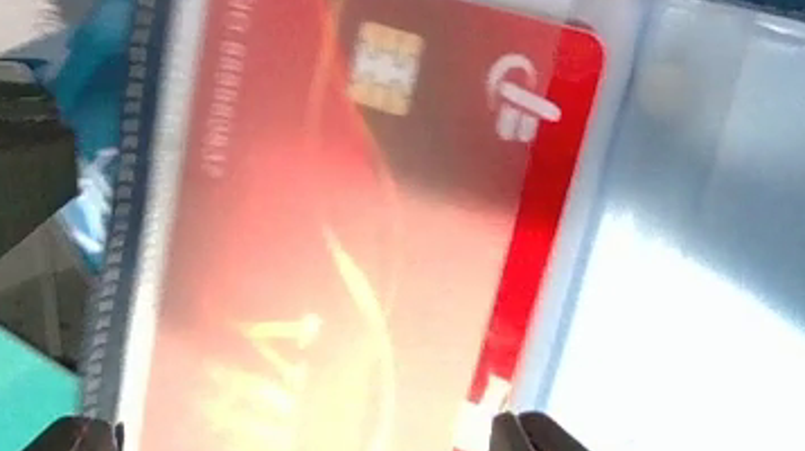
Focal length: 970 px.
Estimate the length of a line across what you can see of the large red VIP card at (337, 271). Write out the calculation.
Real span ~ 5.3 cm
Endpoints: (172, 224), (525, 326)
Span in pixels = sqrt((525 - 172)**2 + (326 - 224)**2) = 367 px
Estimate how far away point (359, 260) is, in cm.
13.0
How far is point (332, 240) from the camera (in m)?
0.13
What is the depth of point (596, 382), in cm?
11.7
